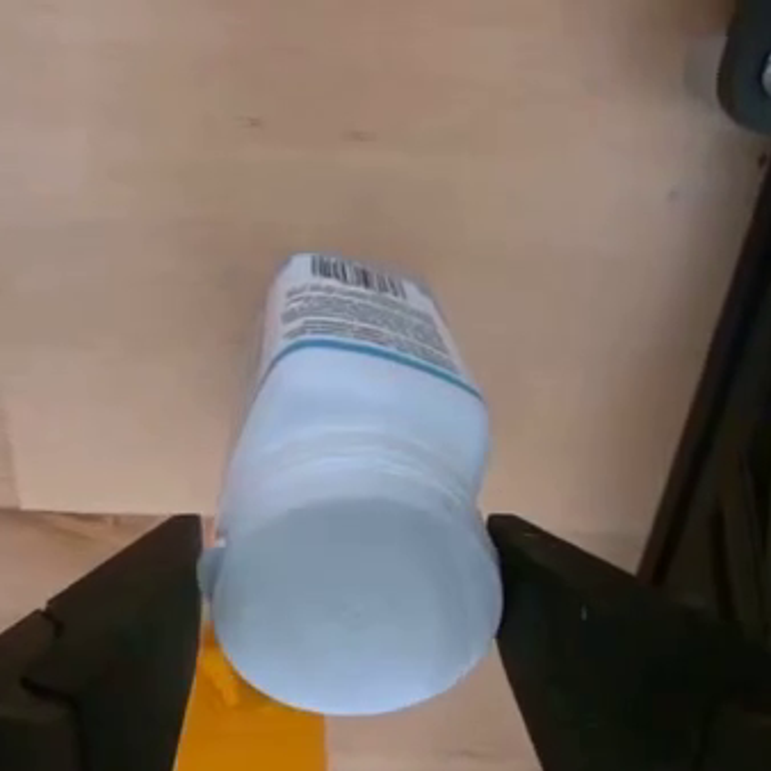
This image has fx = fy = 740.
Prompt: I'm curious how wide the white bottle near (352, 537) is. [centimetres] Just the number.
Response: 3.8

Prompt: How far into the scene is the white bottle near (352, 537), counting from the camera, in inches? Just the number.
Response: 3.7

